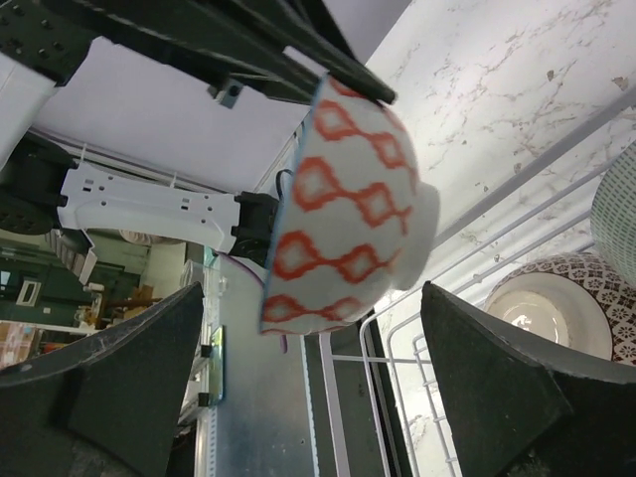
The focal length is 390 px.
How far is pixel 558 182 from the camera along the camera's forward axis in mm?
309

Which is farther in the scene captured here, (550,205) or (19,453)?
(550,205)

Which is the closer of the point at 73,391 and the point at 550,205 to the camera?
the point at 73,391

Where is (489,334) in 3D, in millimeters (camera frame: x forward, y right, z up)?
(94, 42, -23)

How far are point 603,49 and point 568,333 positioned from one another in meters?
0.245

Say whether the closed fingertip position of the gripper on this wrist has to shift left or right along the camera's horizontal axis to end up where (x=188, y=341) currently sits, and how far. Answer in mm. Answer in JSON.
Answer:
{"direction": "left", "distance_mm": 42}

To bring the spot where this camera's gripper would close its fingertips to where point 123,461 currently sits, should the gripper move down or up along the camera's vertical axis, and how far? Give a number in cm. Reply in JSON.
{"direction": "down", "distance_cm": 3.1}

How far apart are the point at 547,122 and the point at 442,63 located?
17.7 centimetres

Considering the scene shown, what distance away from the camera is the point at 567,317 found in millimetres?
202

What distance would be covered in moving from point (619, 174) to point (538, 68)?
23.0 cm

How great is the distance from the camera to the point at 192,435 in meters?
0.862

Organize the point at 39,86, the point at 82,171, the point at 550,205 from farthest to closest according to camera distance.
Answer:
the point at 82,171 → the point at 550,205 → the point at 39,86

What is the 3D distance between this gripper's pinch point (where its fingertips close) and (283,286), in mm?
19

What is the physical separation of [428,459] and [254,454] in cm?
36.6

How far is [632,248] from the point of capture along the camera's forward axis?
0.168 metres

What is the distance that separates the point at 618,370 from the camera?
69 millimetres

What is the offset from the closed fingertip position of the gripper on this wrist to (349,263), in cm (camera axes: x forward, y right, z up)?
(-1.4, 1.3, 1.2)

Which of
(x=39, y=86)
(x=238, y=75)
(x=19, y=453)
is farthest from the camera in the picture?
(x=39, y=86)

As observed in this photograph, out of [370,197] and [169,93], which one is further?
[169,93]

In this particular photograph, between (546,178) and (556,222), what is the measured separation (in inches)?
1.60

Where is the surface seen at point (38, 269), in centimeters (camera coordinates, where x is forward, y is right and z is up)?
(469.1, -339.2, -37.1)

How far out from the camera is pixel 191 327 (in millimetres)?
136

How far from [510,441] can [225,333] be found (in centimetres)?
83.6

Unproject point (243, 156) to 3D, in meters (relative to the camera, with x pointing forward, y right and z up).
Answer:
(0.831, -0.155, 0.177)

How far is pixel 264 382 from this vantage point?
65.0 cm

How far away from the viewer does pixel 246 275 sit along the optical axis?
833mm

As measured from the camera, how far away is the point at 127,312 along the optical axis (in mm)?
4970
